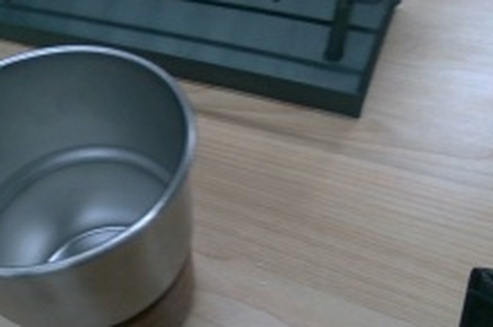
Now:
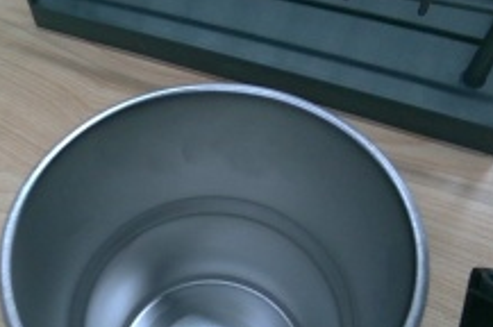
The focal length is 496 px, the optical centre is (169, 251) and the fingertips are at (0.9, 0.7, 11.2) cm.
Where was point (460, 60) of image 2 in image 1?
[320, 40]
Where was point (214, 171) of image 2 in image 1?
[84, 119]
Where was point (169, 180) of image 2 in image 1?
[50, 130]
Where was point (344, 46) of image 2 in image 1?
[230, 34]
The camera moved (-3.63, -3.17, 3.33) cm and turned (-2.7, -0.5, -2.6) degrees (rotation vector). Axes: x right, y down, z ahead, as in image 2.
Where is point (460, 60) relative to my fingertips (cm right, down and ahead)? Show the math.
Same point in image 1: (320, 40)
Lens distortion: small
With the camera's turn undone = (320, 40) rotated by (2.7, 0.5, 2.6) degrees = (338, 19)
Parallax in x = 338 - 460 = -122 px
Pixels from centre = 338 - 169 = 169 px
Depth = (focal length * move right - pixels from centre * move ahead) / parallax = (496 * (-3.63) - 169 * 3.33) / (-122) = (-1800.48 - 562.77) / (-122) = -2363.25 / (-122) = 19.4 cm
Right of the camera = (x - centre x) * depth / focal length = (460 - 169) * 19.4 / 496 = 11.4 cm
Down from the camera = (y - centre y) * depth / focal length = (60 - 251) * 19.4 / 496 = -7.5 cm
From the fingertips = (right, down, depth) - fingertips = (11.4, -7.5, 19.4) - (0.9, 0.7, 11.2) = (10.5, -8.2, 8.2) cm
Between the fingers? no
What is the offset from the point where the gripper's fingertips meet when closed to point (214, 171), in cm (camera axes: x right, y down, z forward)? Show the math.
Same point in image 1: (84, 119)
Lens distortion: small
With the camera's turn undone = (84, 119) rotated by (2.7, 0.5, 2.6) degrees = (94, 90)
Parallax in x = 94 - 214 = -120 px
Pixels from centre = 94 - 169 = -75 px
Depth = (focal length * move right - pixels from centre * move ahead) / parallax = (496 * (-3.63) - (-75) * 3.33) / (-120) = (-1800.48 - (-249.75)) / (-120) = -1550.73 / (-120) = 12.9 cm
Right of the camera = (x - centre x) * depth / focal length = (214 - 169) * 12.9 / 496 = 1.2 cm
Down from the camera = (y - centre y) * depth / focal length = (171 - 251) * 12.9 / 496 = -2.1 cm
From the fingertips = (right, down, depth) - fingertips = (1.2, -2.1, 12.9) - (0.9, 0.7, 11.2) = (0.3, -2.8, 1.7) cm
Between the fingers? no
